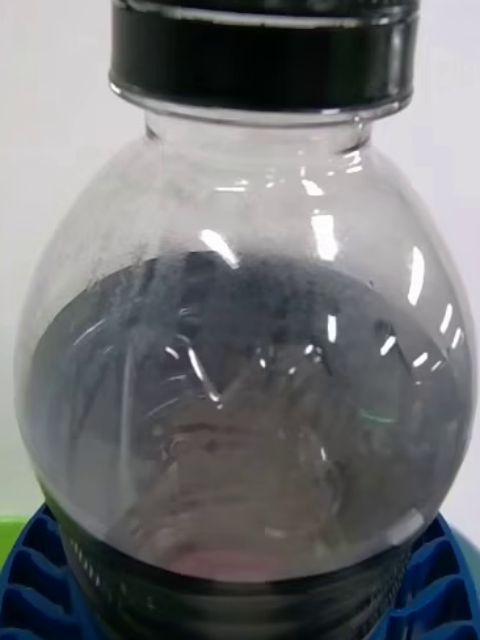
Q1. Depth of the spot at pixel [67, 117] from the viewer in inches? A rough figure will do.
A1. around 12 inches

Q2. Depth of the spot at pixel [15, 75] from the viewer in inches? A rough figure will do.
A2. around 11 inches

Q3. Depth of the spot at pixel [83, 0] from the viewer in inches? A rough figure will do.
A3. around 11 inches

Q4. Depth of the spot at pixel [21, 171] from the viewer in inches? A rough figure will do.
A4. around 12 inches

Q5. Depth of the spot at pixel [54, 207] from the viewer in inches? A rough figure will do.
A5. around 12 inches

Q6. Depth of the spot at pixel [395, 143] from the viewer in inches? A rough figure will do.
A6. around 18 inches

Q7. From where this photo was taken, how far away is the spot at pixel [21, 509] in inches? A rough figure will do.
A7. around 14 inches

